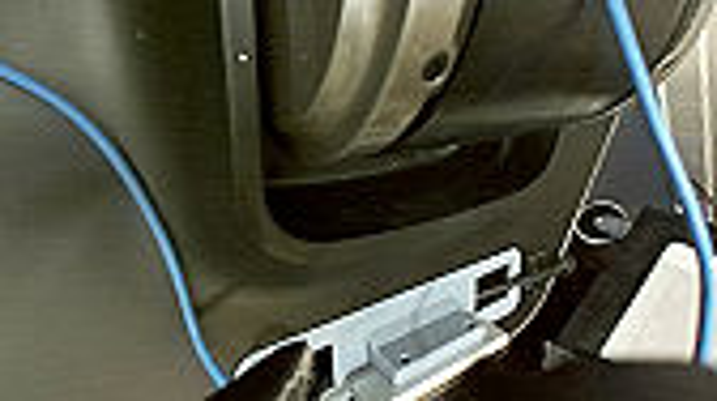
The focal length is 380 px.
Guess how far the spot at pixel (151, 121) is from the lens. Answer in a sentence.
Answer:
The distance from the camera to the spot at pixel (151, 121) comes out to 13.1cm.
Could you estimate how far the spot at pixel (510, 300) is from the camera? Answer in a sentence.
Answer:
The distance from the camera to the spot at pixel (510, 300) is 28.5cm.
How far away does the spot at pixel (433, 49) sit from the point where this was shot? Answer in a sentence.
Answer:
From the look of it, the spot at pixel (433, 49) is 8.9cm from the camera.
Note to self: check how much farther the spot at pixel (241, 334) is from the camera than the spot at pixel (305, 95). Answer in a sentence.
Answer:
The depth gap between the spot at pixel (305, 95) and the farther spot at pixel (241, 334) is 6.2cm.
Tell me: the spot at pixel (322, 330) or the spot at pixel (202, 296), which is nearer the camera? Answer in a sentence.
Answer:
From the camera's viewpoint, the closer of the spot at pixel (322, 330) and the spot at pixel (202, 296) is the spot at pixel (202, 296).
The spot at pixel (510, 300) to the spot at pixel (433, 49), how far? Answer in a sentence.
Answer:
Taking depth into account, the spot at pixel (510, 300) and the spot at pixel (433, 49) are 24.2cm apart.
